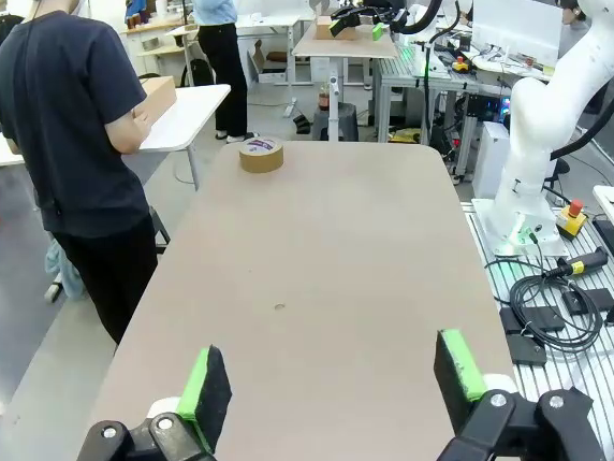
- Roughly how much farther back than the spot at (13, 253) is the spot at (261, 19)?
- The gap is 1.45 m.
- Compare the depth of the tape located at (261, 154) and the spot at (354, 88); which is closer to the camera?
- Closer: the tape located at (261, 154)
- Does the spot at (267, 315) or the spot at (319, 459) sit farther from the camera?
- That would be the spot at (267, 315).
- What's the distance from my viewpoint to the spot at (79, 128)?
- I'd estimate 0.75 m.
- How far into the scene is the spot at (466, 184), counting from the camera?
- Maybe 2.53 m.
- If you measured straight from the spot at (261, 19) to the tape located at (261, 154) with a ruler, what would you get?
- Looks like 3.30 m.
